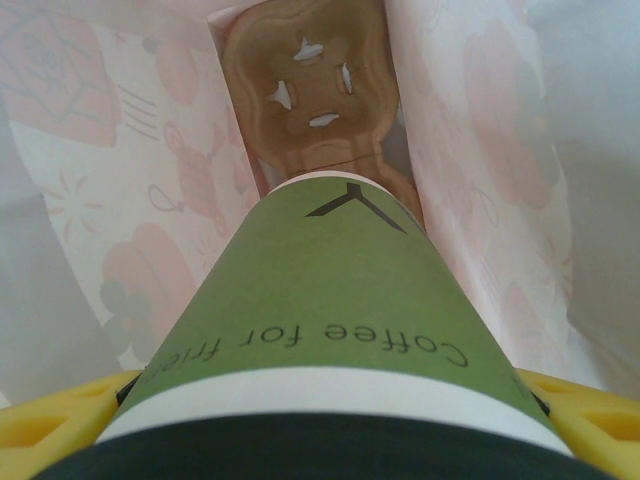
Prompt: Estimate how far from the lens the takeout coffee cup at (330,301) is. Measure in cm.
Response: 6.5 cm

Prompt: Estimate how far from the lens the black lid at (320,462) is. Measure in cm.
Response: 4.2 cm

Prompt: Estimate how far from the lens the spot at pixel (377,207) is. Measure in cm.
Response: 9.9 cm

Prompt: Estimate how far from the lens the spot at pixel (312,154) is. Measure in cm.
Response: 26.7 cm

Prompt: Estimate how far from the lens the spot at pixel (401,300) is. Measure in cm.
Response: 6.7 cm

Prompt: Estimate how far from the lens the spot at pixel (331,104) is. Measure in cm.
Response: 25.6 cm

